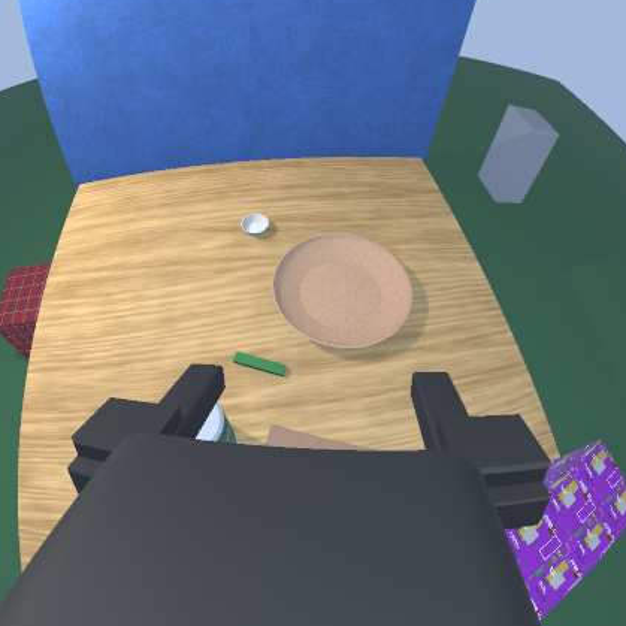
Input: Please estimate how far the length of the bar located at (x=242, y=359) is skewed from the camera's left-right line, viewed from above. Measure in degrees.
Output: 15 deg
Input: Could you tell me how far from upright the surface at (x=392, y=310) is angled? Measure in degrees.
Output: 65 deg
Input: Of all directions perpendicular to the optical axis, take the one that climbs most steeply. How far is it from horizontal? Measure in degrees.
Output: 33 deg
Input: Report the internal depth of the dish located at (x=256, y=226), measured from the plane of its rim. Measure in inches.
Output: 0.6 inches
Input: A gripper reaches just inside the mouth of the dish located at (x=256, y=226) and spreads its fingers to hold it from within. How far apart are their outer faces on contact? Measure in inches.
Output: 1.9 inches
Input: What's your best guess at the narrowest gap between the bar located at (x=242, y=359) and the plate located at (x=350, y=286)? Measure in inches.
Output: 2.0 inches
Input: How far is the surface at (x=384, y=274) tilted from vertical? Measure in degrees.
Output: 66 deg
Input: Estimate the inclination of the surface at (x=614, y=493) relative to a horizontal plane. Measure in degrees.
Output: 0 deg
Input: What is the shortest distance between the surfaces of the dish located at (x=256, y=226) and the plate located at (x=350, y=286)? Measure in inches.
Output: 2.8 inches
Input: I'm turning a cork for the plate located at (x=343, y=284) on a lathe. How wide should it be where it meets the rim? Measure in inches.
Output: 8.8 inches
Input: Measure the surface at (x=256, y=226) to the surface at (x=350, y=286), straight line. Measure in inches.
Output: 8.5 inches
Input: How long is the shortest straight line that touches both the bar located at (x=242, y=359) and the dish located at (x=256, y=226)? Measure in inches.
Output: 9.1 inches
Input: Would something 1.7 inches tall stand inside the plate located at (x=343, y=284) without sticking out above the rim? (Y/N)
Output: N
